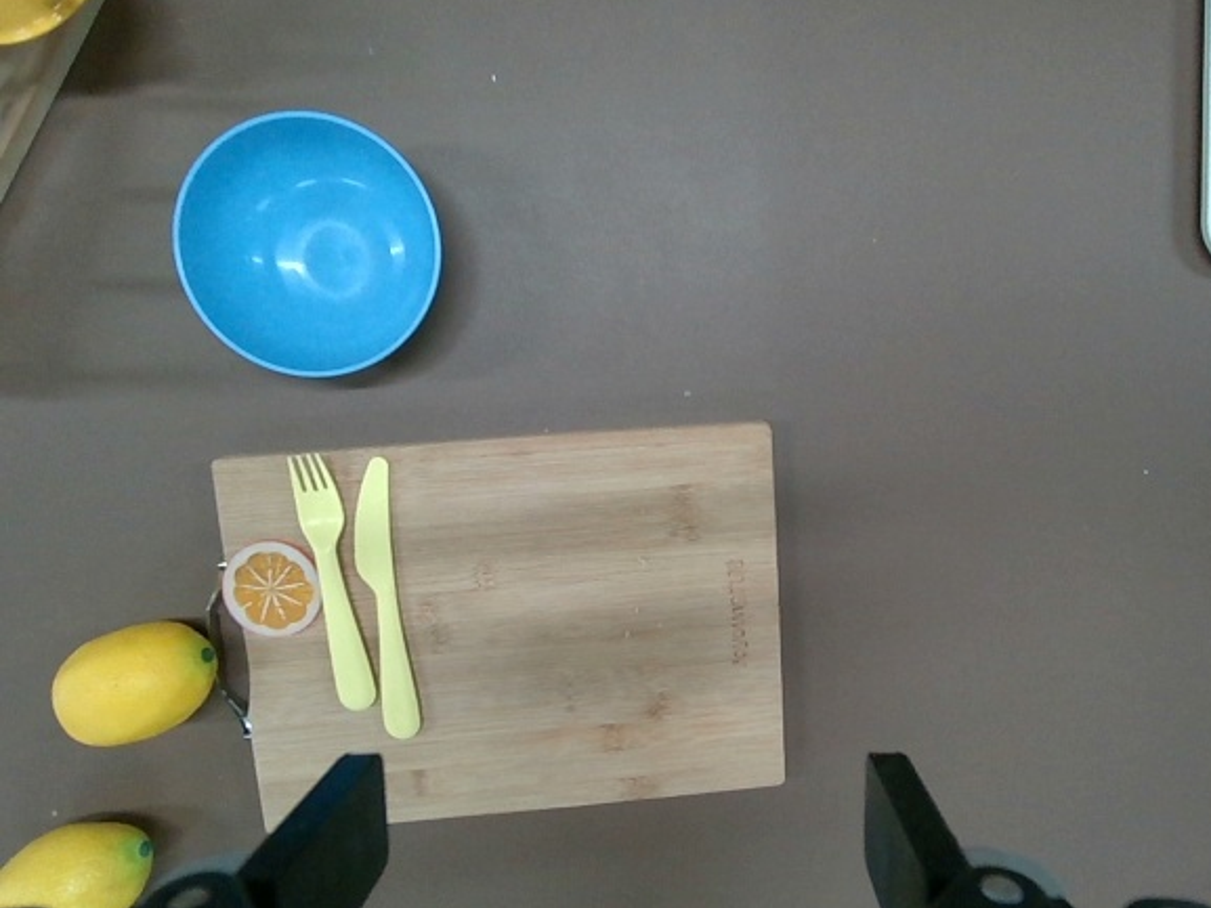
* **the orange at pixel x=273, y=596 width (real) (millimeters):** 55
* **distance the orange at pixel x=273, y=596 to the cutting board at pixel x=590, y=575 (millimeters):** 186
